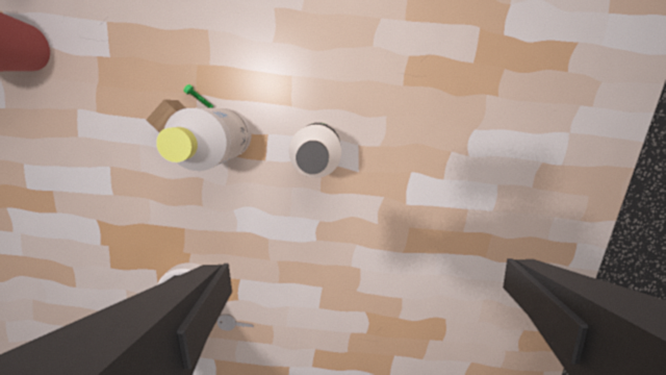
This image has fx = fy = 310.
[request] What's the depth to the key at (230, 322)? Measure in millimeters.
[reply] 464 mm
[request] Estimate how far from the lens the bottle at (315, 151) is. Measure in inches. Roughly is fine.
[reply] 11 in
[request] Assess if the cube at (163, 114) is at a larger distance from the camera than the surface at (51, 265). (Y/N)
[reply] N
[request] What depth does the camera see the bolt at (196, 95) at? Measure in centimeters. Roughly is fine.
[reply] 38 cm
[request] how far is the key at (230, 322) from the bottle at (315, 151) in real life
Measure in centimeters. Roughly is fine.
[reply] 33 cm
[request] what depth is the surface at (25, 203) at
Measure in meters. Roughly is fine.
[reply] 0.42 m
